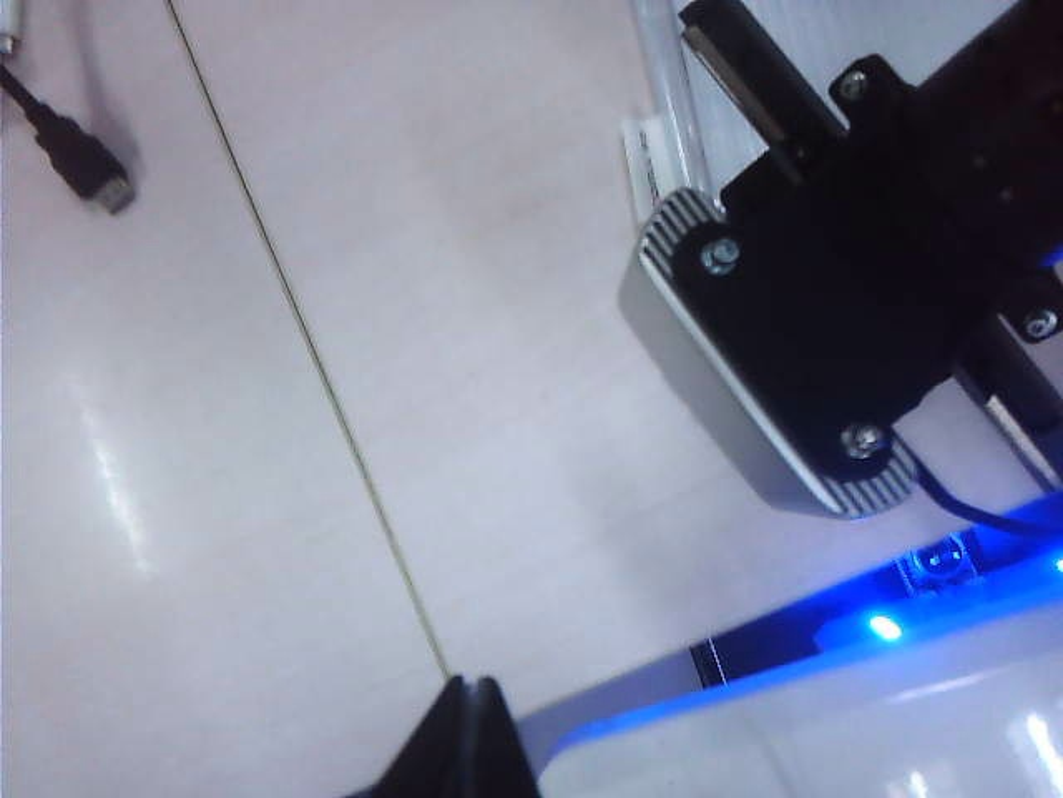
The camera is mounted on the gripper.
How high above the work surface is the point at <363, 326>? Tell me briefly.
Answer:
The point at <363, 326> is 0.0 inches above the work surface.
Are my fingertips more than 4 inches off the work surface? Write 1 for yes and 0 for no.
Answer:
1
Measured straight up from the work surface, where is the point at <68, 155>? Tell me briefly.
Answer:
The point at <68, 155> is 0.6 inches above the work surface.
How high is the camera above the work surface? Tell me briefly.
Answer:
The lens's height over the work surface is 11.3 inches.
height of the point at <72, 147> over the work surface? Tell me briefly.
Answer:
The point at <72, 147> is 0.6 inches above the work surface.
